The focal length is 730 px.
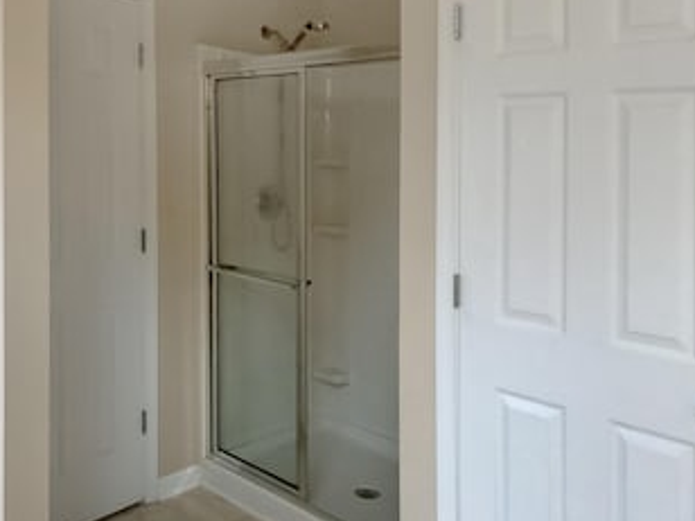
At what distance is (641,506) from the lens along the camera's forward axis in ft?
5.46

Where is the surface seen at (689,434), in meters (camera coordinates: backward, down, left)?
(-1.59, 0.37, -0.72)

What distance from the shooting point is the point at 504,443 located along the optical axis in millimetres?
1894

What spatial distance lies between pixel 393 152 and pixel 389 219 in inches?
11.0

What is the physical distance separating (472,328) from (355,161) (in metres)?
1.30

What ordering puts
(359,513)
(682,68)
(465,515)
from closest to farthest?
1. (682,68)
2. (465,515)
3. (359,513)

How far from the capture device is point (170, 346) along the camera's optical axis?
313cm

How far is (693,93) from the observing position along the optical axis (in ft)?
5.16

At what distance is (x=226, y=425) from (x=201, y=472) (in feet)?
0.81

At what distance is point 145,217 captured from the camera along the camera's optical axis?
2.99 meters

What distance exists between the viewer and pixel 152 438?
3052mm

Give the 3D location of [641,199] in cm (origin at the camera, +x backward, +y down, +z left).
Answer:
(-164, -13, -63)

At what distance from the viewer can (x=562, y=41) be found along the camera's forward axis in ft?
5.74

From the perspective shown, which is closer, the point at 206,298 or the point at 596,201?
the point at 596,201

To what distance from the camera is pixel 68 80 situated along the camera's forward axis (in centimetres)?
272

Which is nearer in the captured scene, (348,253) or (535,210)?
(535,210)

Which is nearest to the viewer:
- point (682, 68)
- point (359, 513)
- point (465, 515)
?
point (682, 68)

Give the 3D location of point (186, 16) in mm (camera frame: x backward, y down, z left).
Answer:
(-3132, -1020, 689)

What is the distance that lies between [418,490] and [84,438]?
1.46 meters

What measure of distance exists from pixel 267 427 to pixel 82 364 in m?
0.85

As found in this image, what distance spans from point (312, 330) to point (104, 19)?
4.84 ft

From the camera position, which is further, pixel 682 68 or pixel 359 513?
pixel 359 513

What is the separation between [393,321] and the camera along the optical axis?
2966mm
